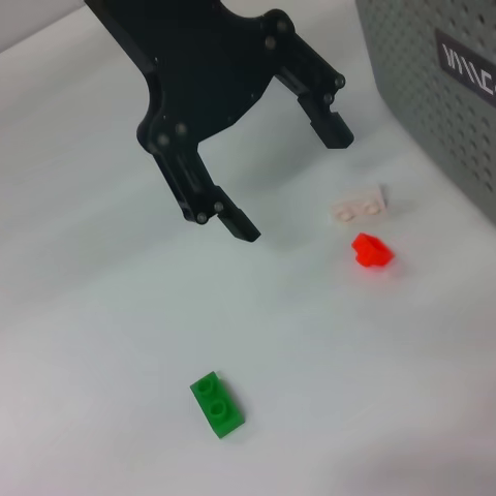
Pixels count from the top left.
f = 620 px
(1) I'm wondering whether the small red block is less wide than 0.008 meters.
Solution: No.
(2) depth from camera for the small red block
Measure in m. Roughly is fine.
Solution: 0.34 meters.
